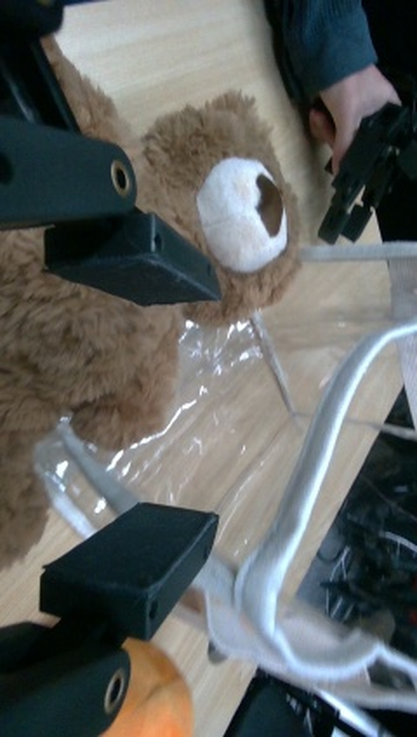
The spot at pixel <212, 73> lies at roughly 33.1 cm from the camera.
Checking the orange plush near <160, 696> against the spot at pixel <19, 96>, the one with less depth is the spot at pixel <19, 96>.
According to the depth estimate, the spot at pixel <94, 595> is 7.0 cm from the camera.
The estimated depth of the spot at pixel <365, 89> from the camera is 35.3 cm.
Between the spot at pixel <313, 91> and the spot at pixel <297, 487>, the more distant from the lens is the spot at pixel <313, 91>.
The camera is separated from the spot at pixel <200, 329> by 34.0 cm.
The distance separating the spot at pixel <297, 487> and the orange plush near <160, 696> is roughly 18.6 cm.
